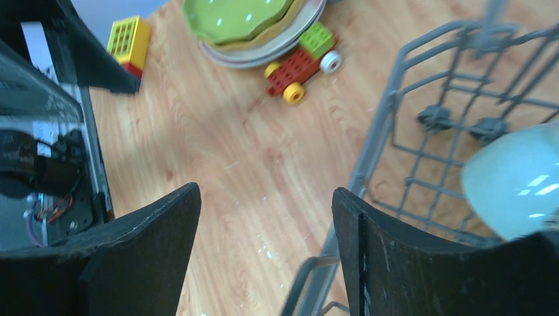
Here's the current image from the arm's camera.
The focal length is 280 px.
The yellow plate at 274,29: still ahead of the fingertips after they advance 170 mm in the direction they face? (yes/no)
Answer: yes
